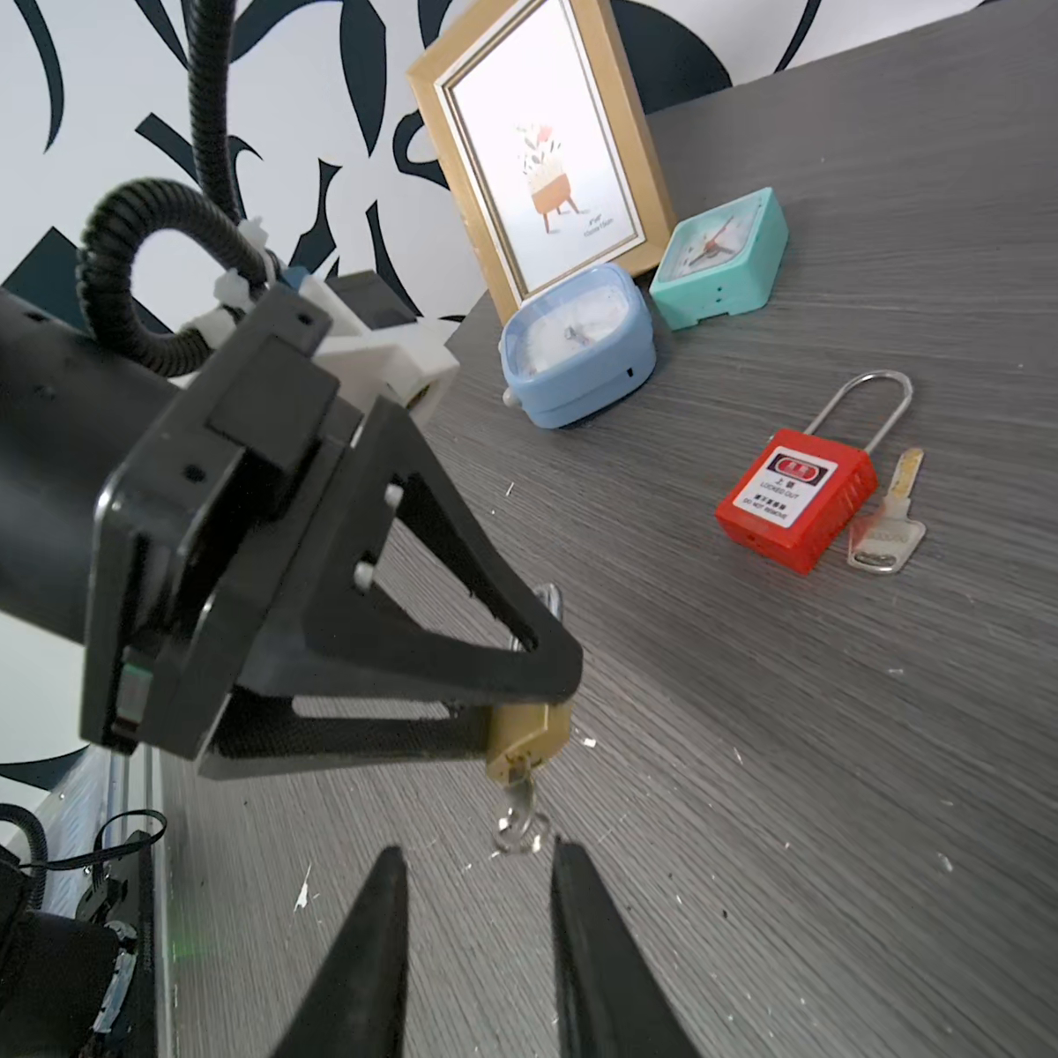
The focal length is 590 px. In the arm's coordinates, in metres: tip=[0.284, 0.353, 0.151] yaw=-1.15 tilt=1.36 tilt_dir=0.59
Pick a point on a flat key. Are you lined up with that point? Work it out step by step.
Flat key: pixel (887, 532)
Going straight down, the gripper lands at: (771, 1026)
Offset right in the picture: about 0.092 m
Offset up in the picture: about 0.124 m
Picture right, in the arm's axes = (cos(yaw), sin(yaw)) = (cos(-1.15), sin(-1.15)) = (0.408, -0.913)
Picture up, in the arm's axes = (-sin(yaw), cos(yaw)) = (0.913, 0.408)
Move = offset right * picture right + offset up * picture up = 0.092 * (0.408, -0.913) + 0.124 * (0.913, 0.408) = (0.151, -0.033) m
Goal = tip + move = (0.284, 0.353) + (0.151, -0.033) = (0.435, 0.320) m
Length of the move = sqrt(0.151^2 + (-0.033)^2) = 0.155 m
Lined up (within 0.02 m)? 0.155 >= 0.02, so no
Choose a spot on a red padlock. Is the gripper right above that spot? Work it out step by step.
Red padlock: pixel (796, 499)
Going straight down, the gripper lands at: (771, 1026)
Offset right in the picture: about 0.071 m
Offset up in the picture: about 0.139 m
Picture right, in the arm's axes = (cos(yaw), sin(yaw)) = (cos(-1.15), sin(-1.15)) = (0.408, -0.913)
Picture up, in the arm's axes = (-sin(yaw), cos(yaw)) = (0.913, 0.408)
Move = offset right * picture right + offset up * picture up = 0.071 * (0.408, -0.913) + 0.139 * (0.913, 0.408) = (0.156, -0.008) m
Goal = tip + move = (0.284, 0.353) + (0.156, -0.008) = (0.440, 0.345) m
Length of the move = sqrt(0.156^2 + (-0.008)^2) = 0.156 m
Lined up (within 0.02 m)? 0.156 >= 0.02, so no
